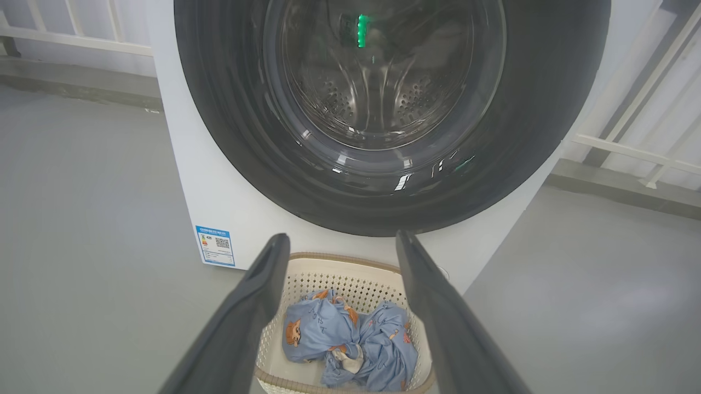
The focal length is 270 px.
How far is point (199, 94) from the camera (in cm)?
34.1
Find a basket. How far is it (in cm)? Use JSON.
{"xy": [366, 280], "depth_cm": 52.5}
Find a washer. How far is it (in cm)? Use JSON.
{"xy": [371, 116], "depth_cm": 41.9}
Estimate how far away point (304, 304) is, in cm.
46.7
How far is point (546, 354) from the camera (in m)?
0.553
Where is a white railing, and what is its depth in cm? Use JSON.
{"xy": [79, 40], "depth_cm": 98.9}
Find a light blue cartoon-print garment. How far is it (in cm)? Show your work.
Position in the image: (375, 363)
Edges: (285, 331), (415, 350)
Span in pixels = √((415 − 285)² + (350 − 331)²) = 131 px
Actual span ≈ 21.5 cm
Depth = focal length × actual span / span in pixels = 270 × 21.5 / 131 = 44.3 cm
